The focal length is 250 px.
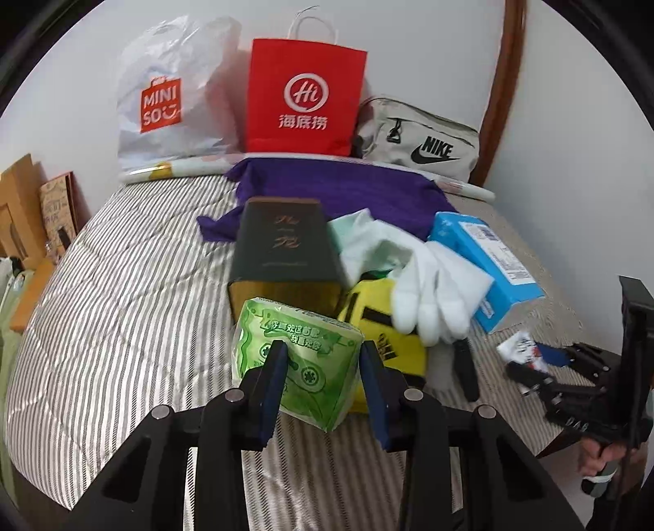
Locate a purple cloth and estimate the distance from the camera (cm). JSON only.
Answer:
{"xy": [339, 196], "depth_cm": 38.6}

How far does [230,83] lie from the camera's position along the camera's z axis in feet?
1.18

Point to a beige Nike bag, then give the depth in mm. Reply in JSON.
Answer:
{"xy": [416, 139], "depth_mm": 465}

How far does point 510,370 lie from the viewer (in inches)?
6.73

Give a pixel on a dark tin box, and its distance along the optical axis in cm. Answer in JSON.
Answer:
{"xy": [284, 255], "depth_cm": 17.3}

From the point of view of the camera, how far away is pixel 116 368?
0.478 feet

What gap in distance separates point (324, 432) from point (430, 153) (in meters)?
0.57

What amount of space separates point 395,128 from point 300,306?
49.3cm

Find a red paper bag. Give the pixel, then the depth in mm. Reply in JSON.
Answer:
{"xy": [304, 98], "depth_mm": 392}

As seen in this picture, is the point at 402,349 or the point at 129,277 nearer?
the point at 402,349

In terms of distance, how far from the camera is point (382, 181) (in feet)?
1.45

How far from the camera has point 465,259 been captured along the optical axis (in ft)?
0.83

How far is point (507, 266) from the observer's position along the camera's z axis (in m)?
0.23

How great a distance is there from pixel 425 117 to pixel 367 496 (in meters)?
0.66

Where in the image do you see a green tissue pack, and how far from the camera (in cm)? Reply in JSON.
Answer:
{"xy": [296, 359], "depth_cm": 11.0}

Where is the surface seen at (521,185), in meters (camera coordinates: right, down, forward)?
(0.600, -0.297, 0.540)

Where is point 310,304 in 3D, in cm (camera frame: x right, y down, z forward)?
(-0.9, 1.5, 17.6)

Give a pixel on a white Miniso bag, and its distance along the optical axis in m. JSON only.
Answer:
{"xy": [164, 102], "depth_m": 0.280}

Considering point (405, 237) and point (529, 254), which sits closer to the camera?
point (405, 237)

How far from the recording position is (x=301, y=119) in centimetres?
42.5

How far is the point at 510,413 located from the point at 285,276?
0.24m

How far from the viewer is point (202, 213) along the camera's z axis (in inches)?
12.21
